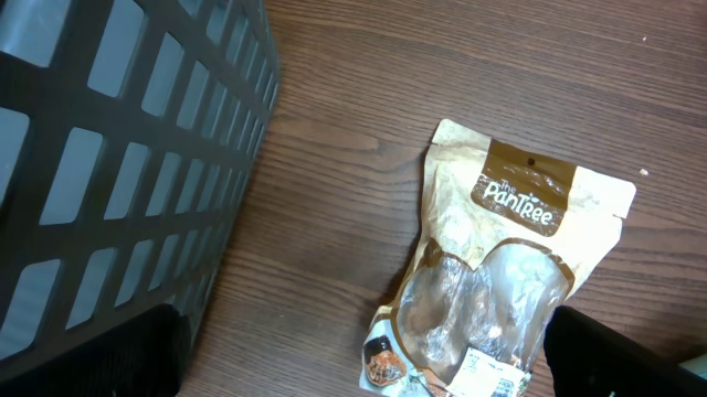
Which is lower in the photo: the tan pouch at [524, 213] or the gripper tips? The gripper tips are lower in the photo.
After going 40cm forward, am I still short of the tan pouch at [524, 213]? nope
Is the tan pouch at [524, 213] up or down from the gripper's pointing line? Shift down.
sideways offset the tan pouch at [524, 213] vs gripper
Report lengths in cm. It comes to 13.0cm right.
